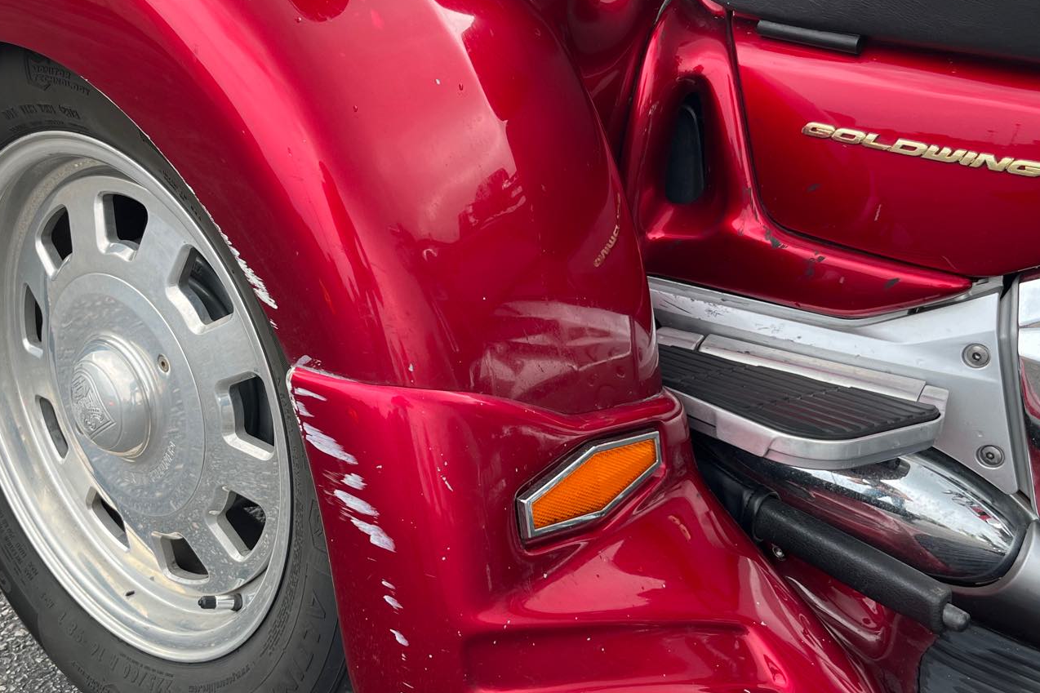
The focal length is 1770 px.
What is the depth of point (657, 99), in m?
1.199
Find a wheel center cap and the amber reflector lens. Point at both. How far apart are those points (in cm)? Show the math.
Wheel center cap: at (110, 402), depth ≈ 134.6 cm
Amber reflector lens: at (592, 483), depth ≈ 112.0 cm
Offset across the image ≈ 34.1 cm
Depth offset = 134.6 − 112.0 = 22.6 cm
Total distance = √(offset across the image² + depth offset²) = √(34.1² + 22.6²) = 40.9 cm
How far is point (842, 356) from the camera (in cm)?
116.5
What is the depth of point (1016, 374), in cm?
109.6
